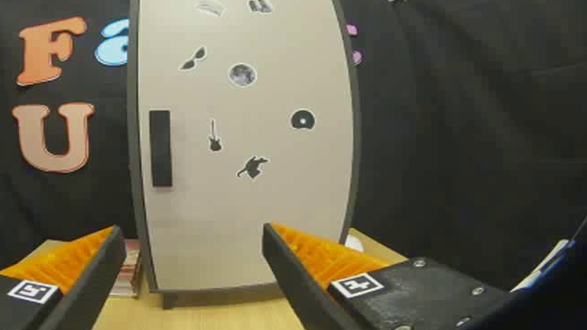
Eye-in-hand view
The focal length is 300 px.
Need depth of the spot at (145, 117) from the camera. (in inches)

16.5 inches

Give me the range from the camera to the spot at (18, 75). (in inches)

23.1 inches

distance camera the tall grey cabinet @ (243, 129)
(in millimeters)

489 millimeters

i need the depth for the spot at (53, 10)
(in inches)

24.2 inches

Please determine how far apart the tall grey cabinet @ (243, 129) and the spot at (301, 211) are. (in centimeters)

20.9 centimeters

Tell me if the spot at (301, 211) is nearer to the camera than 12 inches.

no

